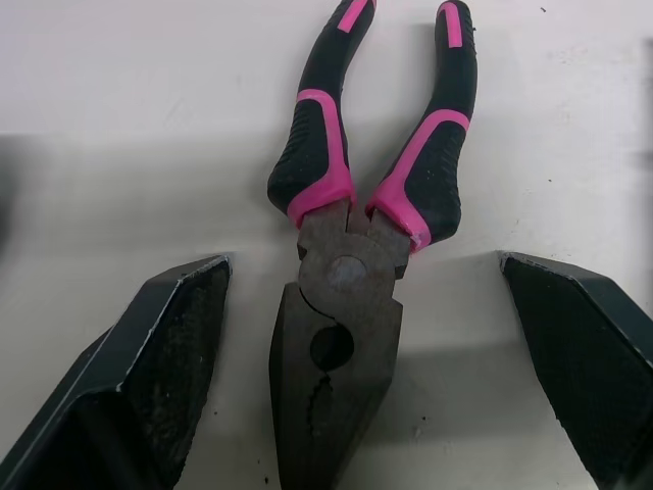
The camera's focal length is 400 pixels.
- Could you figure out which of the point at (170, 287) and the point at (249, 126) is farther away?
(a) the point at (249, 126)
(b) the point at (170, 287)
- (a)
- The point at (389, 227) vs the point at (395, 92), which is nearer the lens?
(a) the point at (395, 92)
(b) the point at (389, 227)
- (b)
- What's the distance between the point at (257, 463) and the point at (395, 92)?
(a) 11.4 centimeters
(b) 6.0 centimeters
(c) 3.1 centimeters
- (a)
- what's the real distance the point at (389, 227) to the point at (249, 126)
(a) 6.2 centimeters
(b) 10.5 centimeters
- (a)
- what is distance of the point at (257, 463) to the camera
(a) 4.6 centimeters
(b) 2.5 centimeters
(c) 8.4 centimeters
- (c)
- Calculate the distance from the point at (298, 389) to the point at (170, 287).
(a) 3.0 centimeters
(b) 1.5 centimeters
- (a)
